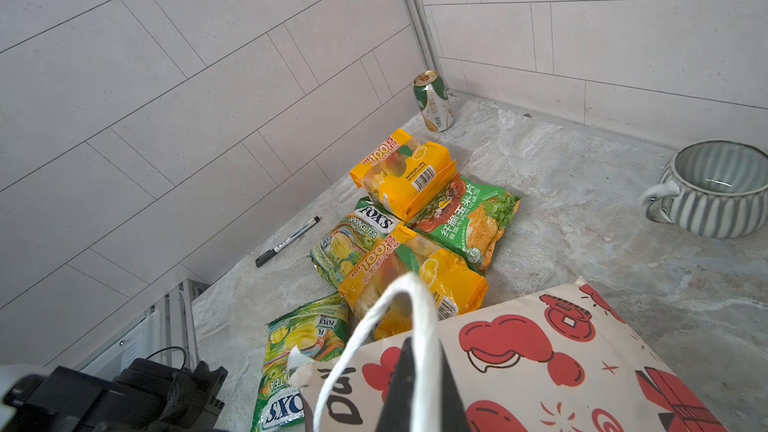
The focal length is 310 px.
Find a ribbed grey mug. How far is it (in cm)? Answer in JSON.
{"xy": [717, 163], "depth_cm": 37.3}
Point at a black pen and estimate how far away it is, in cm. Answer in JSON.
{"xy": [270, 253], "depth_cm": 60.9}
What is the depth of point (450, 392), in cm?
7.0
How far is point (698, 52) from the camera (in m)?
0.391
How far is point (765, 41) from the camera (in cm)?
34.2
